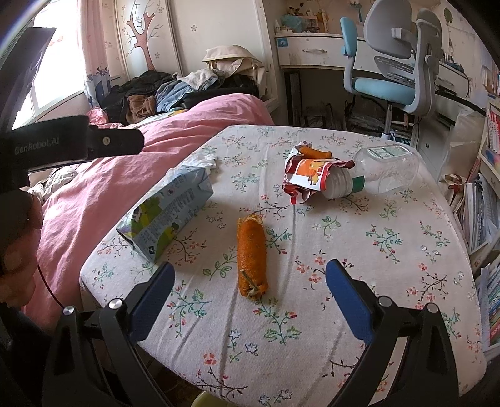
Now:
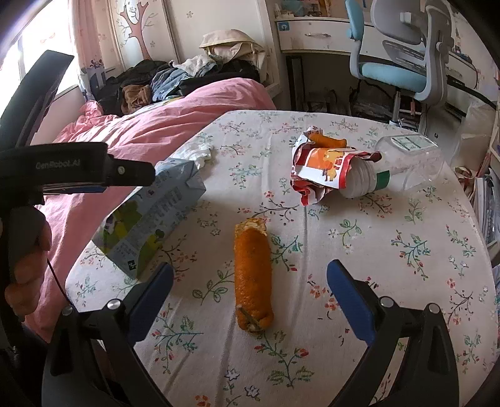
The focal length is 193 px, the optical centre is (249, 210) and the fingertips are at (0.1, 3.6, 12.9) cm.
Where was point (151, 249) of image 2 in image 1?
[168, 238]
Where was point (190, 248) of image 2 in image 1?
[201, 238]
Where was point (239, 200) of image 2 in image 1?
[240, 201]
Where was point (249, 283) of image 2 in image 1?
[249, 259]
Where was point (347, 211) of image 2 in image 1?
[329, 210]
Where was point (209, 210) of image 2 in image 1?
[216, 209]
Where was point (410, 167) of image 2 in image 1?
[383, 172]
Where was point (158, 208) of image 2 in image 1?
[175, 205]
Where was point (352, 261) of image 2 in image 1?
[331, 247]
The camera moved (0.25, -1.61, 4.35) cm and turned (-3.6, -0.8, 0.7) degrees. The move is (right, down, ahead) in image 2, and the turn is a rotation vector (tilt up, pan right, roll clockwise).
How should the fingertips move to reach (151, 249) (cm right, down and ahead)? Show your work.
Match in image 1: (168, 238)
Lens distortion: too large to triangulate
Depth by eye ≈ 15.9 cm
Right of the camera ≈ -9.1 cm
Down from the camera ≈ 3.6 cm
Offset = (right, down, depth) - fingertips = (-9.1, 3.6, 15.9) - (0.1, 3.6, 12.9) = (-9.2, 0.0, 3.0) cm
If I closed now, would that point be between the fingertips? no
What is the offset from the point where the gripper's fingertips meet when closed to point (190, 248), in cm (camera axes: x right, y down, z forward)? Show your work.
Match in image 1: (201, 238)
Lens distortion: small
Without the rotation = (201, 238) rotated by (3.6, 0.8, -0.7) degrees = (204, 226)
Parallax in y = 226 - 248 = -22 px
Pixels from centre = 226 - 210 = 16 px
Depth = (focal length * move down - pixels from centre * move ahead) / parallax = (193 * (-1.61) - 16 * 4.35) / (-22) = (-310.73 - 69.6) / (-22) = -380.33 / (-22) = 17.3 cm
Right of the camera ≈ -5.6 cm
Down from the camera ≈ 3.6 cm
Offset = (right, down, depth) - fingertips = (-5.6, 3.6, 17.3) - (0.1, 3.6, 12.9) = (-5.7, 0.0, 4.4) cm
If I closed now, would that point be between the fingertips? no
